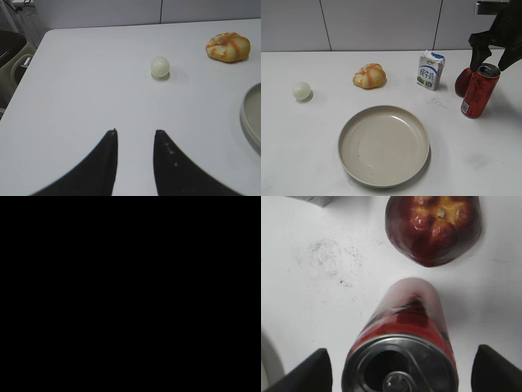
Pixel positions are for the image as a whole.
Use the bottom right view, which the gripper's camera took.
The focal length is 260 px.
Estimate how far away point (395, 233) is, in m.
0.183
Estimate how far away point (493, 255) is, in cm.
23.3
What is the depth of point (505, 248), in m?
0.231
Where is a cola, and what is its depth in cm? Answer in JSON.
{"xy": [401, 379], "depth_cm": 11.8}
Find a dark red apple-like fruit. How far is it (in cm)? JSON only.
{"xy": [433, 225], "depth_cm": 16.0}
